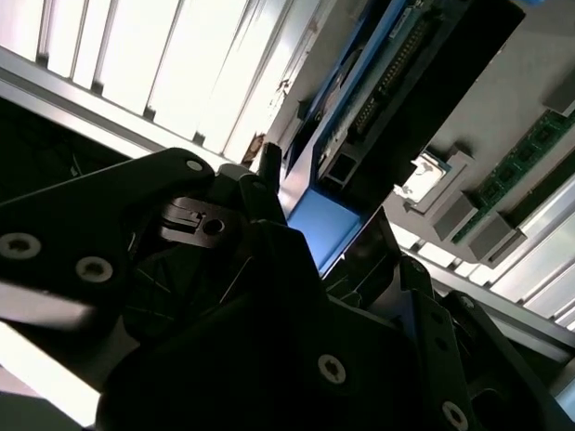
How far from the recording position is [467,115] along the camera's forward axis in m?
0.243

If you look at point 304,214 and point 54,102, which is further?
point 54,102

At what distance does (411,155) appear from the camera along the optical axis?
0.111 metres

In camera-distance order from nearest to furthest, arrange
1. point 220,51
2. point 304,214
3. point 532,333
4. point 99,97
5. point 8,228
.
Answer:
1. point 8,228
2. point 304,214
3. point 220,51
4. point 99,97
5. point 532,333

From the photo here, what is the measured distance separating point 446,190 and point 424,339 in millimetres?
203

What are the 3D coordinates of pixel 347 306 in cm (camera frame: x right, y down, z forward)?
(1.5, 2.3, 9.1)

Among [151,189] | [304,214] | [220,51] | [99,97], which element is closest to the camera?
[151,189]

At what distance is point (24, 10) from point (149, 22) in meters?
0.082

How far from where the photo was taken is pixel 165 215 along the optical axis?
10.0cm

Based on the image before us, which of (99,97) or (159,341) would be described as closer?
(159,341)

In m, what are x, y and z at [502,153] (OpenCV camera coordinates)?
(0.149, -0.043, 0.254)

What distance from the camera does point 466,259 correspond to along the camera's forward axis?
0.993 ft

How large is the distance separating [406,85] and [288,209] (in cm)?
5.4

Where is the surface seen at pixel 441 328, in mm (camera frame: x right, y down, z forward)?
(38, 28, 91)

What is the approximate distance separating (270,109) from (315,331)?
0.708 ft

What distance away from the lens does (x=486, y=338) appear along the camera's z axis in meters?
0.104

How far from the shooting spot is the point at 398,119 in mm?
105

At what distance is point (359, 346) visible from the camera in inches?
3.17

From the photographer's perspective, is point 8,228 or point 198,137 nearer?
point 8,228

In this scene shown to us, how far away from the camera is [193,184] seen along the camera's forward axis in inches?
3.96

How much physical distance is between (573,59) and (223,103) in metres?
0.225

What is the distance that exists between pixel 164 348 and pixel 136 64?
0.790ft

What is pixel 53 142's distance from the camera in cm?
115.7
